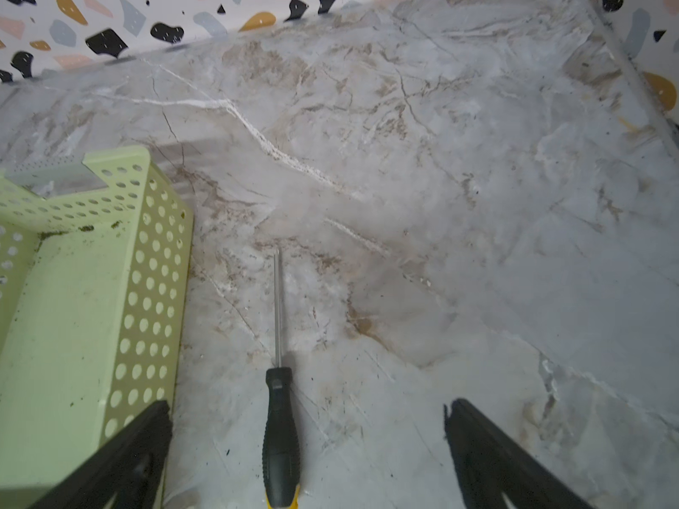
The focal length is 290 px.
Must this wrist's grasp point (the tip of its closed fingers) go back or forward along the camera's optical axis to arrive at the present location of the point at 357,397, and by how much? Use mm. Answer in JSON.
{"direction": "forward", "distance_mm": 126}

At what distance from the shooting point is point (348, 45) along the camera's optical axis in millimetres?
349

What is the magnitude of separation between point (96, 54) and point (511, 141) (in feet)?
1.925

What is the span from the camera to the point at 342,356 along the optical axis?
0.231 m

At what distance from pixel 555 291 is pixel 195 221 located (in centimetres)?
32.0

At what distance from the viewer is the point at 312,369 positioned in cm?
22.9

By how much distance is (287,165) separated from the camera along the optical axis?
11.69 inches

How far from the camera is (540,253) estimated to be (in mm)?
248

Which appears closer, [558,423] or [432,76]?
[558,423]

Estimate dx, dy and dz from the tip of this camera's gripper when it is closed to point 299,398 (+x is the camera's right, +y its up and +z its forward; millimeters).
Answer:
(-21, -55, 128)

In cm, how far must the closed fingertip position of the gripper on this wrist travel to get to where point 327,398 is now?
13.8

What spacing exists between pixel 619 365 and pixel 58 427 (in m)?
0.436

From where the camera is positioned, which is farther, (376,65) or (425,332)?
(376,65)

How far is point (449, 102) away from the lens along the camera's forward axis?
306mm

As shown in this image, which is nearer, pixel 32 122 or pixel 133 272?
pixel 133 272

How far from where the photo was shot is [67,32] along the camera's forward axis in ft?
1.236

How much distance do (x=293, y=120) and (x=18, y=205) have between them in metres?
0.286

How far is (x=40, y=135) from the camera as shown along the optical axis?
1.136 ft

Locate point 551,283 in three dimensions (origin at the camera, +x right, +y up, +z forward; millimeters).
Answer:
(161, -21, 239)

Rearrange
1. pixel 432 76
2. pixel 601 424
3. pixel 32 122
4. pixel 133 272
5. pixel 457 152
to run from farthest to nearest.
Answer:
1. pixel 32 122
2. pixel 432 76
3. pixel 457 152
4. pixel 601 424
5. pixel 133 272

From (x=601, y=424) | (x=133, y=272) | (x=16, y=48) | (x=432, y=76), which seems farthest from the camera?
(x=16, y=48)

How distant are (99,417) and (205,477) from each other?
0.320ft

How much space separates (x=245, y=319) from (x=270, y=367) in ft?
0.146

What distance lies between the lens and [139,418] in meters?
0.077

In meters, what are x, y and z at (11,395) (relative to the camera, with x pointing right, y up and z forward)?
(-0.301, -0.122, 0.233)

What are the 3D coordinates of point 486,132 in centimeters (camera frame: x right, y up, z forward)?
(13.9, 10.9, 29.0)

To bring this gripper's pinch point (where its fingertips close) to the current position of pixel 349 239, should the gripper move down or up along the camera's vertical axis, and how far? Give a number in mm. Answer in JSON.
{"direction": "up", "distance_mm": 62}
